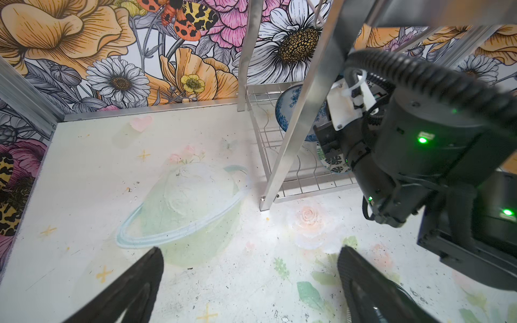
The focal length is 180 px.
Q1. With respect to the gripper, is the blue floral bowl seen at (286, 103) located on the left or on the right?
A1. right

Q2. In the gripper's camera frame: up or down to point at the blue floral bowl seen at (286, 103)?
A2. up

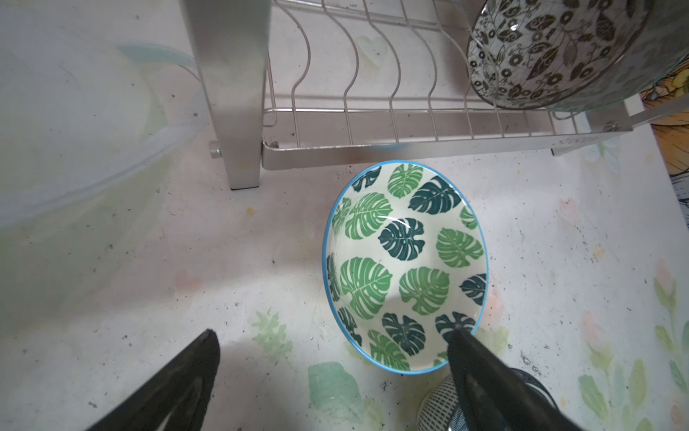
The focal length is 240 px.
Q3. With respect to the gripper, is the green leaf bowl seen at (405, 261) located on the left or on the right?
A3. right

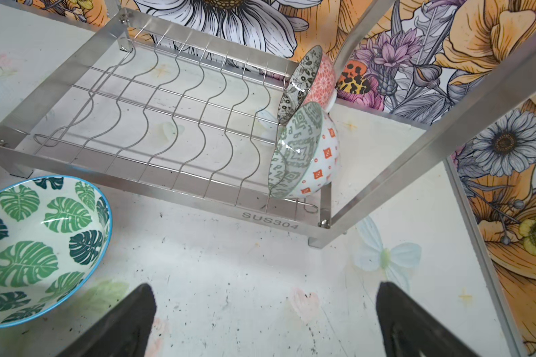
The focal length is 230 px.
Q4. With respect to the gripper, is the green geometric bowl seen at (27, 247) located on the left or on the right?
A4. left

